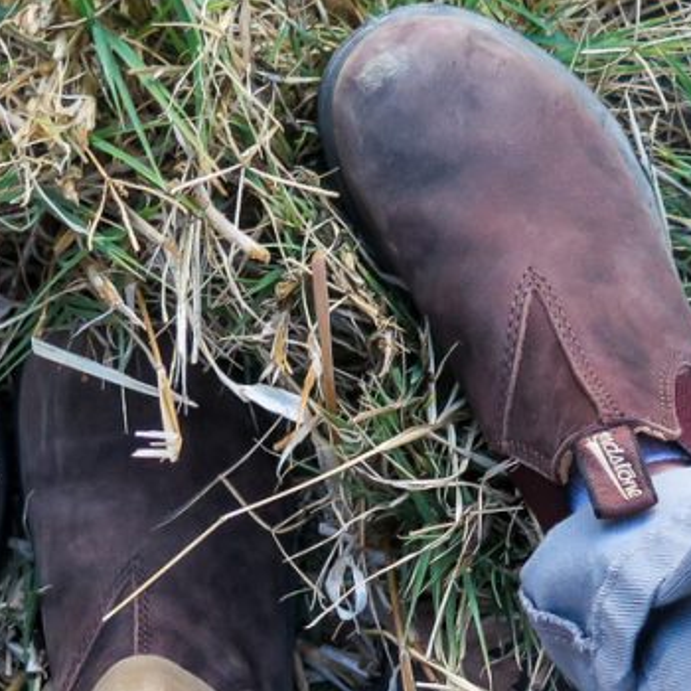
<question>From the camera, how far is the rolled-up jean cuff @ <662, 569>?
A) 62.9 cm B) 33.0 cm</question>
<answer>A) 62.9 cm</answer>
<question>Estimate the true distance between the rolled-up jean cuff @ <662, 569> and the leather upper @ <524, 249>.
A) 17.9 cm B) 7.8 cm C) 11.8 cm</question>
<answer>A) 17.9 cm</answer>
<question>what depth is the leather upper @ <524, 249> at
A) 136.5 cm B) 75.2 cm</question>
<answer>B) 75.2 cm</answer>
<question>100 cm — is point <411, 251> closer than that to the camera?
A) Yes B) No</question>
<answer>A) Yes</answer>
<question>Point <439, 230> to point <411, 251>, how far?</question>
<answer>1.6 cm</answer>
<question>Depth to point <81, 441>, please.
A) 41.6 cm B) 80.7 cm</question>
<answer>B) 80.7 cm</answer>
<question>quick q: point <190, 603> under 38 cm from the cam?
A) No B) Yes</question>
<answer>A) No</answer>
